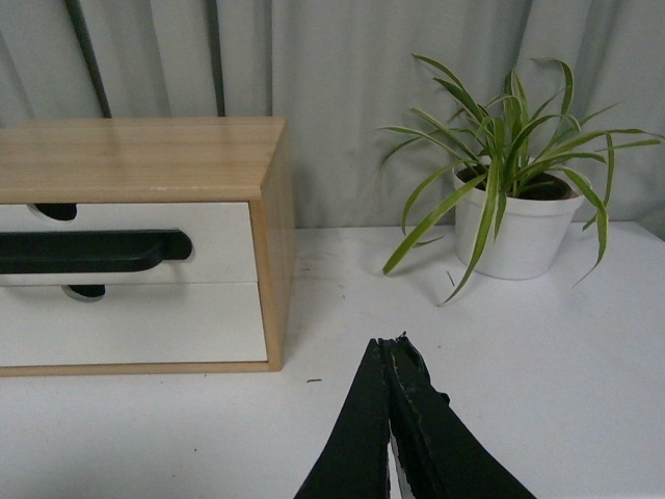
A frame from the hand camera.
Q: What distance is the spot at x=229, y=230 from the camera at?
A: 34.7 cm
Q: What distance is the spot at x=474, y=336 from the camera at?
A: 49.0 cm
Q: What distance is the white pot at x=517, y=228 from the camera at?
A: 52.9 cm
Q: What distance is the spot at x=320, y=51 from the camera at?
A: 56.5 cm
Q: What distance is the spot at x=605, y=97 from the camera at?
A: 58.6 cm
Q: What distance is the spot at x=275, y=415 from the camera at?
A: 39.6 cm
